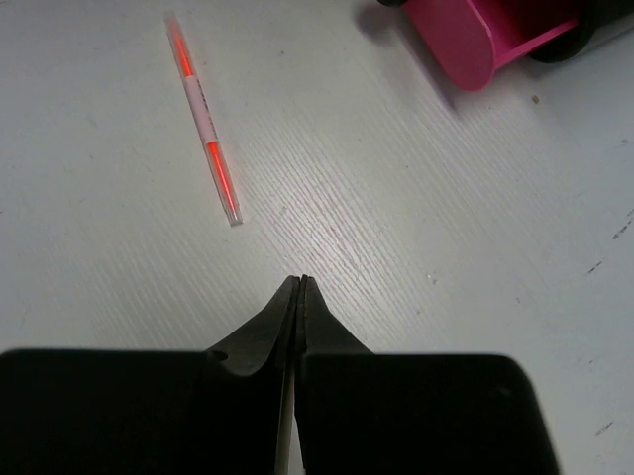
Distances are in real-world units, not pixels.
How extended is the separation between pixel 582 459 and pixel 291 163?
0.859ft

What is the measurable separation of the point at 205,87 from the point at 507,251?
23.1 cm

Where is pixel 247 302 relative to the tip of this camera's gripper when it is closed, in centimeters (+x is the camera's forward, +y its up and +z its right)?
(8.8, -1.9, -3.7)

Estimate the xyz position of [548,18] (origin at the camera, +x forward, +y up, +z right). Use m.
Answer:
(0.267, 0.157, 0.161)

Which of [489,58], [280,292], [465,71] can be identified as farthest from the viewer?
[465,71]

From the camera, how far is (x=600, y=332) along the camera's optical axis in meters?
0.26

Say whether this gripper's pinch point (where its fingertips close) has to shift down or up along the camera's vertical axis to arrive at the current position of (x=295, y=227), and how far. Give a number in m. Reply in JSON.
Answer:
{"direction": "up", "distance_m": 0.027}

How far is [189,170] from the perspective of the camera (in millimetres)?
248

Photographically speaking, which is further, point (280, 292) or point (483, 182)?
point (483, 182)

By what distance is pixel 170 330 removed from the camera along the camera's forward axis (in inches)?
9.07

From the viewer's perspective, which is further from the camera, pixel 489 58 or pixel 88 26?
pixel 88 26

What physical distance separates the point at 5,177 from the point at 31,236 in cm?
4.1

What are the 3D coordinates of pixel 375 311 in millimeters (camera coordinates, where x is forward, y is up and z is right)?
(243, -43, 37)

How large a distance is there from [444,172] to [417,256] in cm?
6.2

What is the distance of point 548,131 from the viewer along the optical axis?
0.28m

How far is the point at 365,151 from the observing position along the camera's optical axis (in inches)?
10.29

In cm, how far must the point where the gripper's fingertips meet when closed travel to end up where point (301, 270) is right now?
9.4

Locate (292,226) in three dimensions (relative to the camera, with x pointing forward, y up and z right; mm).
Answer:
(248, 11, -16)

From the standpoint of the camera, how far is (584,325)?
0.835 ft

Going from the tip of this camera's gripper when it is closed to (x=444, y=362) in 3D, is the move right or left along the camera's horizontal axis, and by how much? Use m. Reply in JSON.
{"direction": "right", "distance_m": 0.017}

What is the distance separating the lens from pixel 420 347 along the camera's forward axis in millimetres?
242

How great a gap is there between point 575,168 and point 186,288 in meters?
0.28

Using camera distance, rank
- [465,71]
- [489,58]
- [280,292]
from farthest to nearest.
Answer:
[465,71] → [489,58] → [280,292]

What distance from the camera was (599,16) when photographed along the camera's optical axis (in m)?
0.23

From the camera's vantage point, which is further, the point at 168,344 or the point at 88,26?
the point at 88,26

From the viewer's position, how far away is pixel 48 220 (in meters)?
0.23

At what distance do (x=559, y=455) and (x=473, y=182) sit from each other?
181 mm
